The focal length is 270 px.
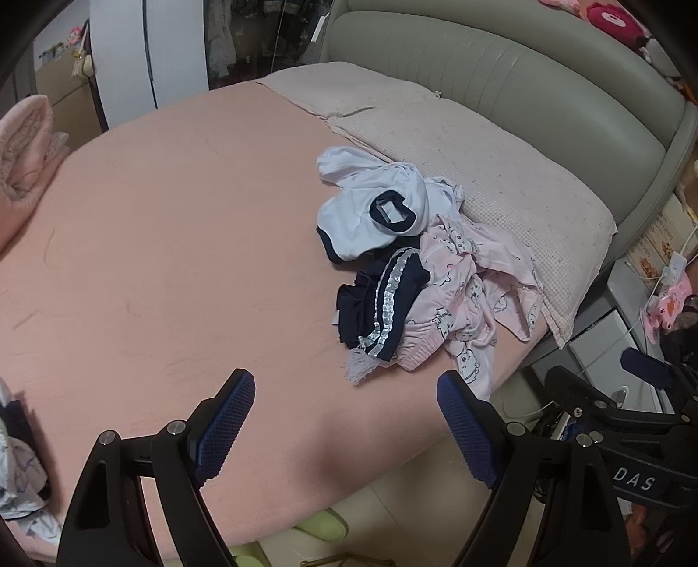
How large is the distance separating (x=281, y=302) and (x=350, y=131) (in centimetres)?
45.2

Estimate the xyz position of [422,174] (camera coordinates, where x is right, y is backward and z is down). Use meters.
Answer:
(0.134, -0.451, -0.200)

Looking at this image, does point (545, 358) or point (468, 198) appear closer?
point (468, 198)

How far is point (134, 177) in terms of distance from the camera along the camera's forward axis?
439 millimetres

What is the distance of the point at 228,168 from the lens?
1.477 feet

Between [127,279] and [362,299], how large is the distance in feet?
1.088

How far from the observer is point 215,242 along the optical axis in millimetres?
339

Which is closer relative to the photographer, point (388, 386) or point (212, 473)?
point (212, 473)

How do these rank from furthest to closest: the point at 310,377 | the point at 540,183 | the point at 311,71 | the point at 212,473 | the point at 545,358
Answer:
1. the point at 311,71
2. the point at 545,358
3. the point at 540,183
4. the point at 310,377
5. the point at 212,473

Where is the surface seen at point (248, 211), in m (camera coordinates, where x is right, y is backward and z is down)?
(-0.151, -0.380, -0.111)

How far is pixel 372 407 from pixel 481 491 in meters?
0.696

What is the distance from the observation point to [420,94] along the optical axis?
64.9cm

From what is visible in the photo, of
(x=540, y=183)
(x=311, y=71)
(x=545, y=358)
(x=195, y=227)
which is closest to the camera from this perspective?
(x=195, y=227)

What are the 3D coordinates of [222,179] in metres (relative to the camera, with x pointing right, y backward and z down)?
(-0.229, -0.428, -0.193)

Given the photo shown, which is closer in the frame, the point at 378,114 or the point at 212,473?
the point at 212,473

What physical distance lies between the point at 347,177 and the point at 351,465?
0.401 meters

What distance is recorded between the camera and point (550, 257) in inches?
13.68

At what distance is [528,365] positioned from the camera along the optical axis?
642 millimetres

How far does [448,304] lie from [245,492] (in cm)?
26.3

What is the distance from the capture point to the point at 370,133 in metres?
0.529

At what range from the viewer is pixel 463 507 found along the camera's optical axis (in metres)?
0.526

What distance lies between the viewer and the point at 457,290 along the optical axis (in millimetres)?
255

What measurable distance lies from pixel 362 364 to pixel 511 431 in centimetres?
17.7
